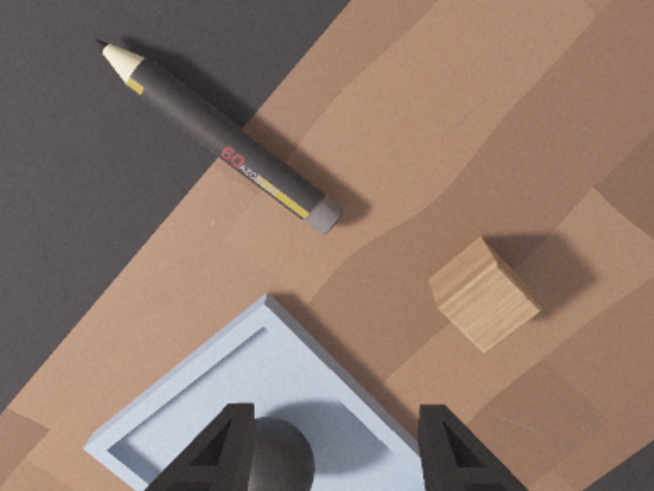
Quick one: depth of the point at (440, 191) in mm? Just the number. 206
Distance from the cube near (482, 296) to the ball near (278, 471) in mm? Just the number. 98
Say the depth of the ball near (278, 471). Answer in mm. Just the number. 209
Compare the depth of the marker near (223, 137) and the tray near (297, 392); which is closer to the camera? marker
